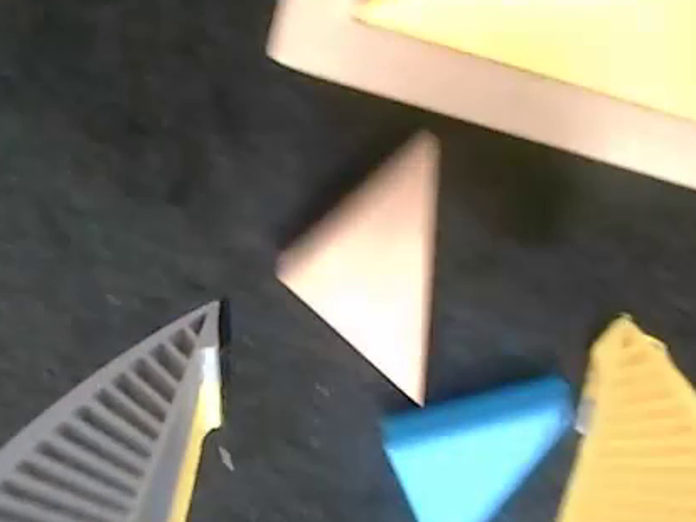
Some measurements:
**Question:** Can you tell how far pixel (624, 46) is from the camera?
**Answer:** It's 0.115 m away.

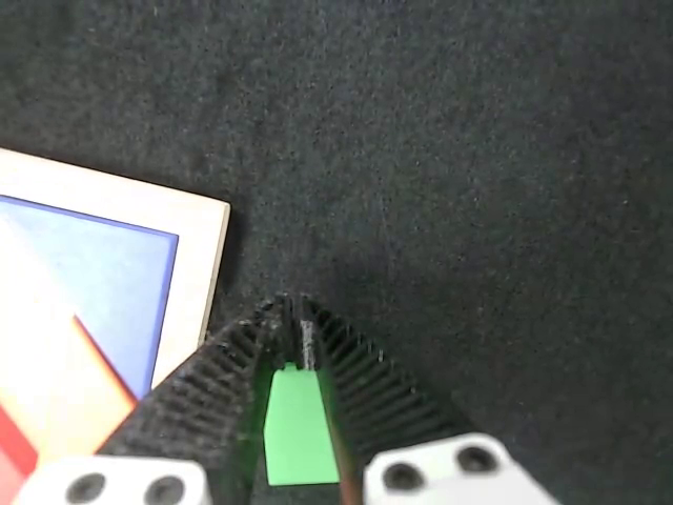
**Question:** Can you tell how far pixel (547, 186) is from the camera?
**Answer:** It's 0.132 m away.

